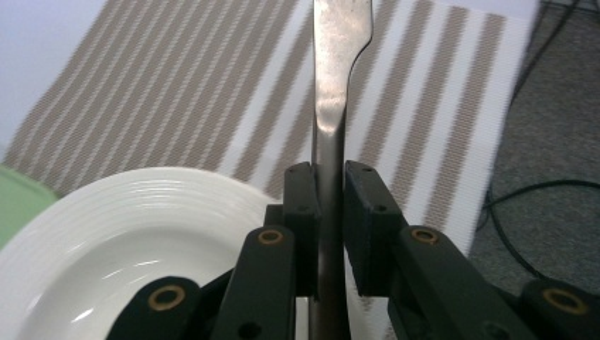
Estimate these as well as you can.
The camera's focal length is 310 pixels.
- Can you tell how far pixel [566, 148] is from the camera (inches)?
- The camera is 31.4 inches from pixel [566, 148].
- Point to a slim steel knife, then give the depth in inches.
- [338, 78], 3.8 inches
